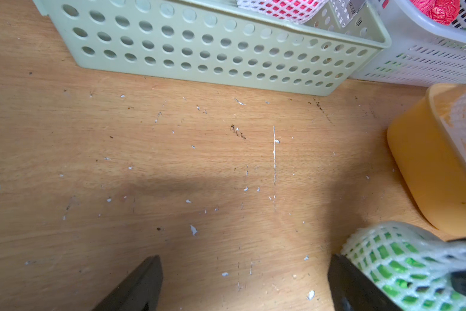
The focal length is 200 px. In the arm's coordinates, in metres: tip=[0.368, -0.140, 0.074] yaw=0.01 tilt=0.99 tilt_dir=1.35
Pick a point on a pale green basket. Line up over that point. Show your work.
Pale green basket: at (158, 23)
Where the gripper would land: (213, 265)
Gap right in the picture ~ -0.064 m
Gap up in the picture ~ 0.142 m
Picture right, in the arm's axes = (cos(yaw), sin(yaw)) = (cos(0.01), sin(0.01)) = (1.000, 0.010)
Picture up, in the arm's axes = (-sin(yaw), cos(yaw)) = (-0.010, 1.000)
Move = gap right * picture right + gap up * picture up = -0.064 * (1.000, 0.010) + 0.142 * (-0.010, 1.000) = (-0.065, 0.141) m
New position = tip + move = (0.368, -0.140) + (-0.065, 0.141) = (0.303, 0.001) m
Distance to move = sqrt((-0.065)**2 + 0.141**2) = 0.155 m
Lined up before moving (within 0.02 m)? 0.155 >= 0.02, so no
